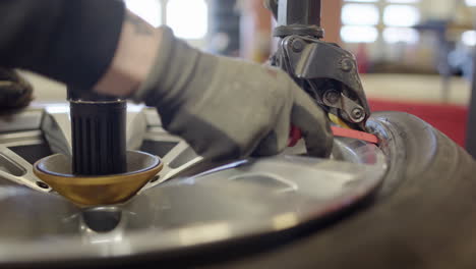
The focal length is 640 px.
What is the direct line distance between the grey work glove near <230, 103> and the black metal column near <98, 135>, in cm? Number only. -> 15.6
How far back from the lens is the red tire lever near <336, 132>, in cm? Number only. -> 75.1
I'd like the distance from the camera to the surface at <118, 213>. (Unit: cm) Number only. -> 65.3
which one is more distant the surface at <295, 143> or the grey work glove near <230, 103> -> surface at <295, 143>
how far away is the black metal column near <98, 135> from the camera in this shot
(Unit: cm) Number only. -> 64.5
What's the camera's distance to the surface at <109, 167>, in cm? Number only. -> 65.7
